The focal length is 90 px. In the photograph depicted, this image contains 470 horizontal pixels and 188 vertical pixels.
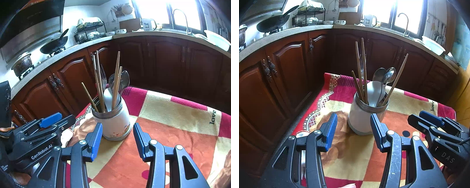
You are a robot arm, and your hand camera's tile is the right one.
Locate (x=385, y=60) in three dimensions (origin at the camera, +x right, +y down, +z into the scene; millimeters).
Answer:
(351, -375, 882)

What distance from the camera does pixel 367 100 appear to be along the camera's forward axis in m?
0.217

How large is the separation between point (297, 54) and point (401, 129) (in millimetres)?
784

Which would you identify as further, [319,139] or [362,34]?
[362,34]

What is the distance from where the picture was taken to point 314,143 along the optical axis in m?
0.063

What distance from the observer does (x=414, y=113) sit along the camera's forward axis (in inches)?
12.57

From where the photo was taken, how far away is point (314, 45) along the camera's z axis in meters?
0.681

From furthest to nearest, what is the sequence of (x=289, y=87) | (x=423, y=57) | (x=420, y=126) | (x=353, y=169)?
1. (x=423, y=57)
2. (x=289, y=87)
3. (x=353, y=169)
4. (x=420, y=126)

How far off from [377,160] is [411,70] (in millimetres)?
980

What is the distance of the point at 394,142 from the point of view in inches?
2.47

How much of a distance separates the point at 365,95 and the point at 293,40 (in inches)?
24.78

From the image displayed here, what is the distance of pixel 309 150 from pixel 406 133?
0.323 m

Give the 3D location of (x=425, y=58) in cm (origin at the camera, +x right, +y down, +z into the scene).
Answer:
(78.4, -39.7, 66.3)

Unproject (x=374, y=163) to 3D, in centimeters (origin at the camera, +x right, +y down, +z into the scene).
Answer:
(6.0, 19.1, 18.8)

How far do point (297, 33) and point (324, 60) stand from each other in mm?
530

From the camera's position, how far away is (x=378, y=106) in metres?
0.220

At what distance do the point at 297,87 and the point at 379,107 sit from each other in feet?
2.396

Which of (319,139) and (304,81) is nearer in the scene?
(319,139)

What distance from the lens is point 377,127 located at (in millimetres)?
90

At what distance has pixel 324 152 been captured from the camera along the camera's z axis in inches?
7.85

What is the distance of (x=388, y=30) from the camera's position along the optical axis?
1.034m

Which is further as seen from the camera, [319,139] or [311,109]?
[311,109]

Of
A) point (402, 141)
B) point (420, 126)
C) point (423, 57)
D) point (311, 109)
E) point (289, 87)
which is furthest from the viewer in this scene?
point (423, 57)
